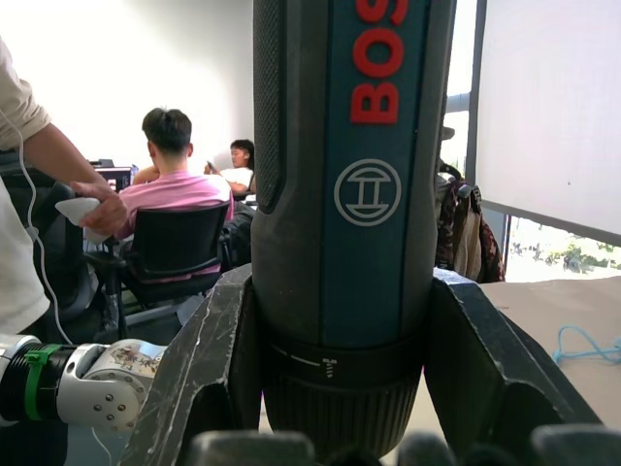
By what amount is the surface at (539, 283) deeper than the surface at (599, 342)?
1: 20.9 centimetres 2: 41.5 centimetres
1
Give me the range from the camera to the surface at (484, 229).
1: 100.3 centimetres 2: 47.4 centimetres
1
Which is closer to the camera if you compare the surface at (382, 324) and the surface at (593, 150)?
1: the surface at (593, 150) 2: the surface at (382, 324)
2
